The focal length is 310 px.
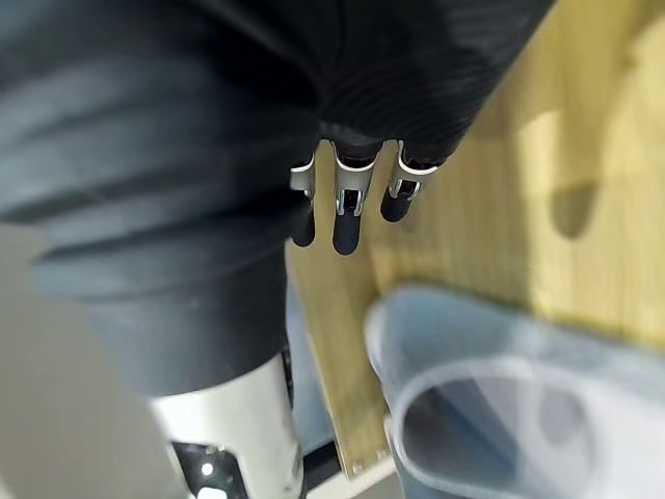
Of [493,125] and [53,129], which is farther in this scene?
[493,125]

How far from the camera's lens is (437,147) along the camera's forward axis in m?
0.089

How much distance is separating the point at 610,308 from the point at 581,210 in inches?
1.47

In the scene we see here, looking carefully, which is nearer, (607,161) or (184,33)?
(184,33)

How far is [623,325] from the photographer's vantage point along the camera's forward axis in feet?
0.360

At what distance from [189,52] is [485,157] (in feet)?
0.417

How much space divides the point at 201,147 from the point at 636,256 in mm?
135

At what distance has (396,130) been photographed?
0.227 ft

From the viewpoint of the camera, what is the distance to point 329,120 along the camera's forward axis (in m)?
0.067

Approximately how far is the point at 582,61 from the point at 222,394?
5.43 inches

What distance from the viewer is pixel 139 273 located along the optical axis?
0.147 ft

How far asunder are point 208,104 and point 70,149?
0.059ft

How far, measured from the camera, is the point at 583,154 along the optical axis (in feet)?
0.342

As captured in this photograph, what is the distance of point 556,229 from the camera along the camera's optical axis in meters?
0.118

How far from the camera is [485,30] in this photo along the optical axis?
1.86 inches

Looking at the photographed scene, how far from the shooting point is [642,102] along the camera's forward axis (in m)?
0.089

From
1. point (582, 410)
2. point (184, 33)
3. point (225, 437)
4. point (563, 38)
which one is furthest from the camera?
point (582, 410)

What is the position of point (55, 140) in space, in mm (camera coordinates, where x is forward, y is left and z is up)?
(38, 33, 15)

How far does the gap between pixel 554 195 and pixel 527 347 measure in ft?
0.191

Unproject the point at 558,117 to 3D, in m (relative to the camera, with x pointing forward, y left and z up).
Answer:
(0.106, -0.082, 0.050)

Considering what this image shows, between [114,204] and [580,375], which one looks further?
[580,375]

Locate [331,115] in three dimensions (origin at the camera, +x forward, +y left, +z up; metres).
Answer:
(0.066, -0.002, 0.031)

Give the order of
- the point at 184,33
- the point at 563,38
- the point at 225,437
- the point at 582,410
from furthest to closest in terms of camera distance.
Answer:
1. the point at 582,410
2. the point at 563,38
3. the point at 225,437
4. the point at 184,33
